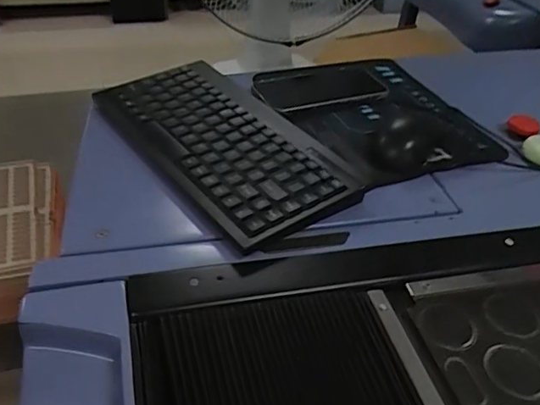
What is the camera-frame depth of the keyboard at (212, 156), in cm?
51.6
